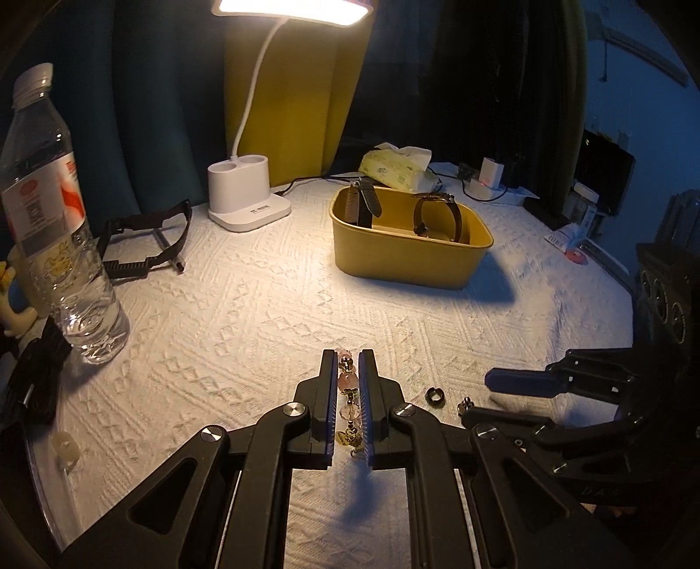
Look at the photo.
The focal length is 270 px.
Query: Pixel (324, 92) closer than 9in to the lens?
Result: No.
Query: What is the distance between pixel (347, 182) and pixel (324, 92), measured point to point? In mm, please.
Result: Around 173mm.
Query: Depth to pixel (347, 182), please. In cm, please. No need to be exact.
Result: Around 47cm.
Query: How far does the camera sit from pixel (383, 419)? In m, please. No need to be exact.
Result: Around 0.08m.
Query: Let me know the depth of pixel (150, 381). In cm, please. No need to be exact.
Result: Around 14cm.
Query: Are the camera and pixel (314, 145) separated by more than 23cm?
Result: Yes.
